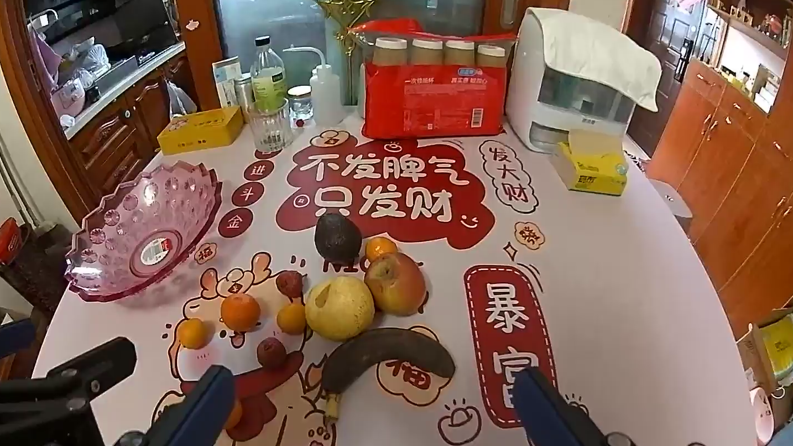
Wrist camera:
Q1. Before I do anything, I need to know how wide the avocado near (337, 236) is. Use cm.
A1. 5.9 cm

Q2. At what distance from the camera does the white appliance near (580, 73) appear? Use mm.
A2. 429 mm

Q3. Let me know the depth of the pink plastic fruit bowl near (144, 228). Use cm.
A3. 46.6 cm

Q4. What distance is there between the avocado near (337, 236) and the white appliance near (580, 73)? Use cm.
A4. 49.9 cm

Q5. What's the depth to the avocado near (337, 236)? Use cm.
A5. 39.3 cm

